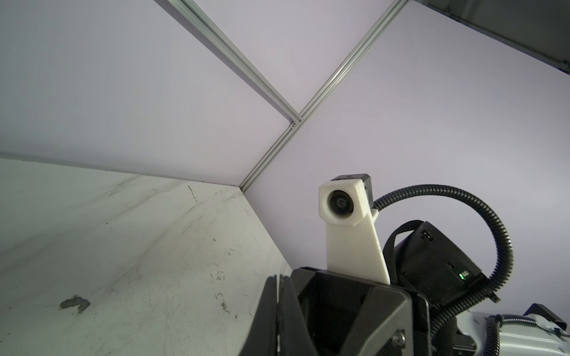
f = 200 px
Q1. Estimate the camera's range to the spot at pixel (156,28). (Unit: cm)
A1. 37.1 cm, roughly.

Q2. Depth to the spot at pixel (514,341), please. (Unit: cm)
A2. Somewhere near 23.3 cm.

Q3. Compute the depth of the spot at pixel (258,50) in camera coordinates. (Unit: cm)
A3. About 51.1 cm from the camera.

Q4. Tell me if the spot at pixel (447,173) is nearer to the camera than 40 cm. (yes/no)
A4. no

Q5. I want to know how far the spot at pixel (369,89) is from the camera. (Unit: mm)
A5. Around 744 mm.

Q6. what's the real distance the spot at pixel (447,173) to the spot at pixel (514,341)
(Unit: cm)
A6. Close to 50.2 cm.

